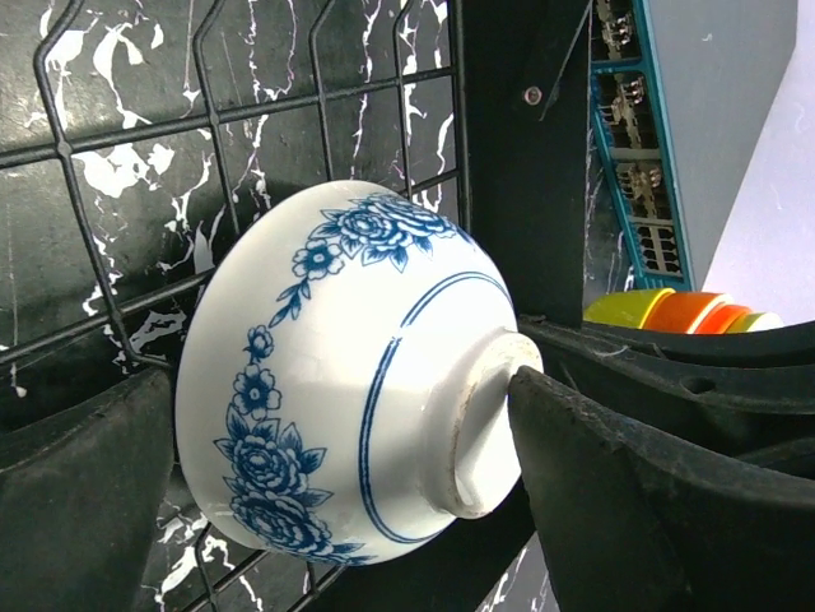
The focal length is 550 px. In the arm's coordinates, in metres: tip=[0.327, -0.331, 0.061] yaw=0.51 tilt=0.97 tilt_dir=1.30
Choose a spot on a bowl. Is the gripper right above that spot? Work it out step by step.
Bowl: at (355, 351)
Going straight down, the gripper lands at: (342, 376)
Offset right in the image ≈ -0.015 m, ignoring height (the point only appears right of the landing spot because of the viewpoint)
Offset up in the image ≈ 0.015 m
Image right, in the arm's axes = (cos(yaw), sin(yaw)) = (cos(0.51), sin(0.51)) = (0.873, 0.488)
Image up, in the arm's axes = (-sin(yaw), cos(yaw)) = (-0.488, 0.873)
Move = offset right × image right + offset up × image up = -0.015 × (0.873, 0.488) + 0.015 × (-0.488, 0.873) = (-0.020, 0.006) m
Target = tip + move = (0.327, -0.331) + (-0.020, 0.006) = (0.307, -0.325) m
Distance to move = √((-0.020)² + 0.006²) = 0.021 m
Lined up (within 0.02 m)? 0.021 ≥ 0.02, so no
